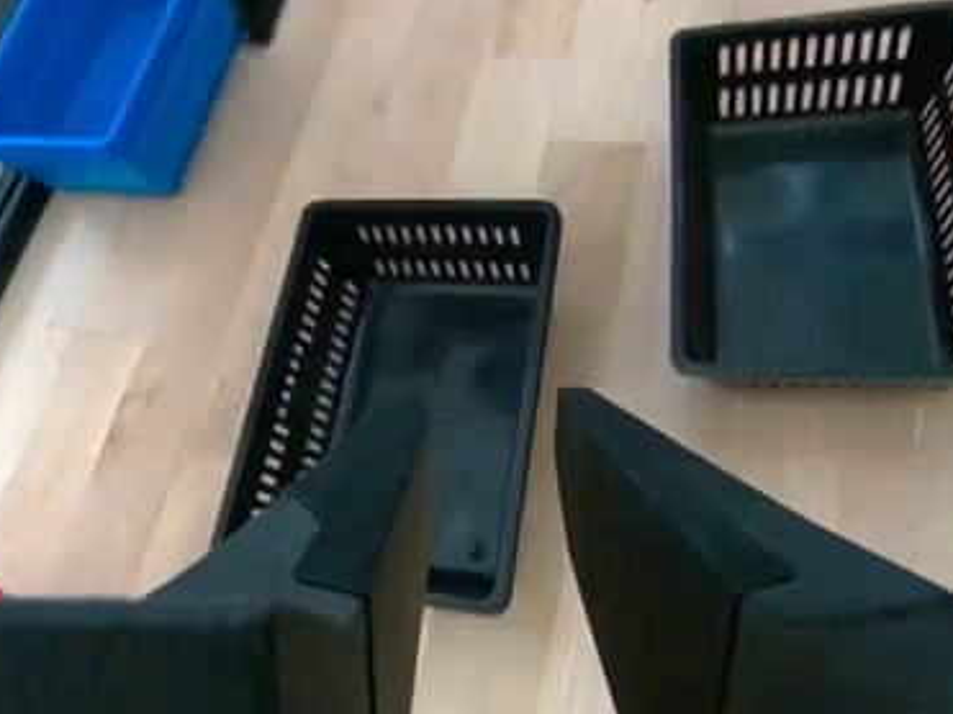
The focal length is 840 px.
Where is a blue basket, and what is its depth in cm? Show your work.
Pixel: (96, 91)
Endpoints: (17, 13), (217, 93)
Size in the image = √((217 − 17)² + (93 − 13)²) = 215 px
Actual size ≈ 12.5 cm
Depth = focal length × actual size / size in the image = 840 × 12.5 / 215 = 48.8 cm
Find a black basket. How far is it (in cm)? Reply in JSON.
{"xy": [851, 283], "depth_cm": 33.2}
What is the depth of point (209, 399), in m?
0.402
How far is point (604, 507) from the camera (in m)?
0.084
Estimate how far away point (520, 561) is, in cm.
32.3
